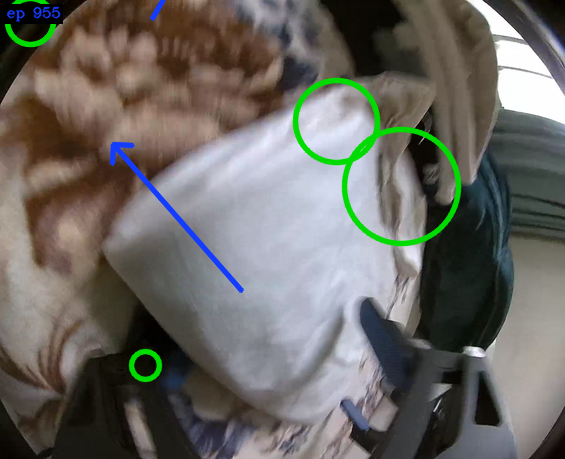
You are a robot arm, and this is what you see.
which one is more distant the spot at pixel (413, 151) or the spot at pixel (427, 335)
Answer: spot at pixel (427, 335)
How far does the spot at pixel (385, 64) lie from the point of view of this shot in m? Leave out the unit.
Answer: 0.179
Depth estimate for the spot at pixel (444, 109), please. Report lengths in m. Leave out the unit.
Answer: 0.178
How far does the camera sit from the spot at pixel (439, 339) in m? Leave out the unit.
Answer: 0.576
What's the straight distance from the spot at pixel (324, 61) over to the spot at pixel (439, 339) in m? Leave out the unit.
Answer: 0.851
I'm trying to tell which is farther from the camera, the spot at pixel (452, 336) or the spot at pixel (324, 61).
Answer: spot at pixel (452, 336)
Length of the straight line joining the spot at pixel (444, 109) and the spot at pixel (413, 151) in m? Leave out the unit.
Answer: 0.079
